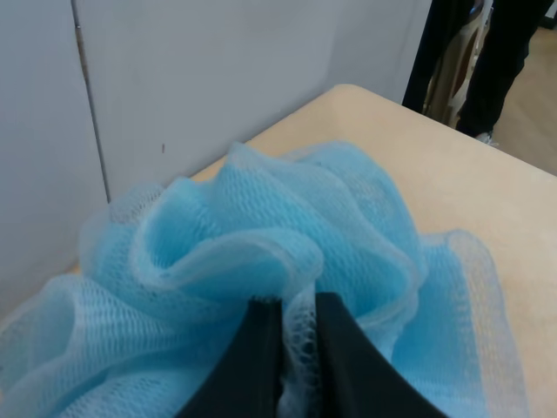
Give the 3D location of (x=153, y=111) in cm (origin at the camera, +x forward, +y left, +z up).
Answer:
(50.6, 12.1, 9.3)

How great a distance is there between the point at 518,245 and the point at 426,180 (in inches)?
5.00

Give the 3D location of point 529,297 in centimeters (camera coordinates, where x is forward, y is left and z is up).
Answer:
(51.9, -24.1, -8.4)

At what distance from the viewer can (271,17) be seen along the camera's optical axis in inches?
23.00

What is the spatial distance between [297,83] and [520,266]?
1.167 ft

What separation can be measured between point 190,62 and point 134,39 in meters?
0.076

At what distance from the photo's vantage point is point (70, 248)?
0.505 m

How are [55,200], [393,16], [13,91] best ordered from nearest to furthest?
[13,91]
[55,200]
[393,16]

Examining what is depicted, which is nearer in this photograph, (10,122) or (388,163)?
(10,122)

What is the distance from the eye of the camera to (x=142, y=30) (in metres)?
0.445

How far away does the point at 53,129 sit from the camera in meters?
0.423

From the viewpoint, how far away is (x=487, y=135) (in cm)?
186.8

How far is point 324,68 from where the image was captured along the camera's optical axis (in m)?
0.751

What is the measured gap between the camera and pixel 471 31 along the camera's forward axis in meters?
1.579

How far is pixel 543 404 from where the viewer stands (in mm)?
436

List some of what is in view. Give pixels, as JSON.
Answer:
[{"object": "blue mesh", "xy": [262, 252]}]

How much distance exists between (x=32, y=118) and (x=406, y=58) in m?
0.771

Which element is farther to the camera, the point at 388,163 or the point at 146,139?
the point at 388,163
